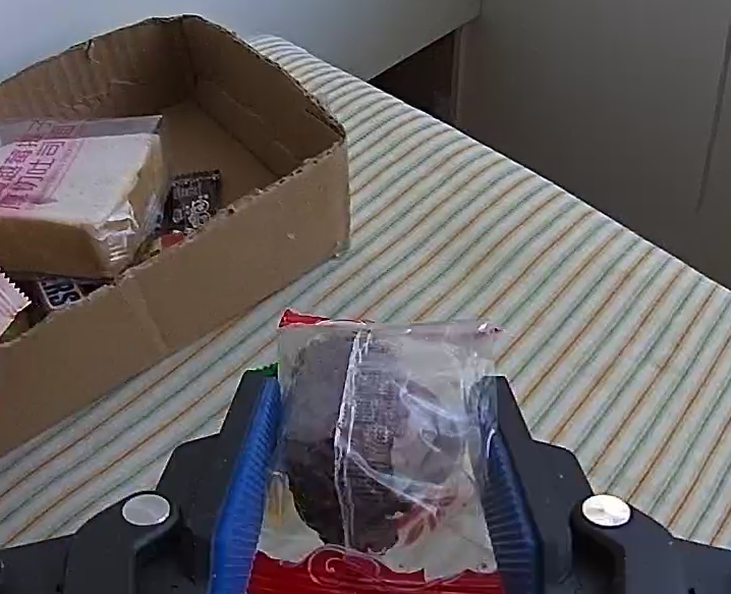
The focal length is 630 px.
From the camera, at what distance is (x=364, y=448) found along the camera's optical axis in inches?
3.87

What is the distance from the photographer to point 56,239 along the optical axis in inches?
9.04

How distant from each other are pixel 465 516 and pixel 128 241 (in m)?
0.180

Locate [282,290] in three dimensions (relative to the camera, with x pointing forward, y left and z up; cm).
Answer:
(27.4, 3.6, 0.3)

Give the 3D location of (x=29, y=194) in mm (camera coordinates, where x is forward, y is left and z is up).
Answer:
(234, 141, 40)

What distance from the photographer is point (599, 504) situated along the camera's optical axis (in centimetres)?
8.1

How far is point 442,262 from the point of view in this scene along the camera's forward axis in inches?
11.06

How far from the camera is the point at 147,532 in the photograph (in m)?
0.075

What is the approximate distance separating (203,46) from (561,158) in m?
0.503

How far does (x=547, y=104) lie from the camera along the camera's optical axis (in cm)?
67.2

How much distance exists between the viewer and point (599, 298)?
0.264 metres

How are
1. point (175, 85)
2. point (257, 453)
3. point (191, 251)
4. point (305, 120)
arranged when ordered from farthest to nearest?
point (175, 85)
point (305, 120)
point (191, 251)
point (257, 453)

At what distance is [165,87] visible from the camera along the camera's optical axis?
0.342 m

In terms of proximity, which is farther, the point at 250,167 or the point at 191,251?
the point at 250,167

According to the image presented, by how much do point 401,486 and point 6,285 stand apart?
0.114 meters

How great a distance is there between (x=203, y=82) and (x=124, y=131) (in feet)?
0.311

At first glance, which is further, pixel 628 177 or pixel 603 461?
pixel 628 177
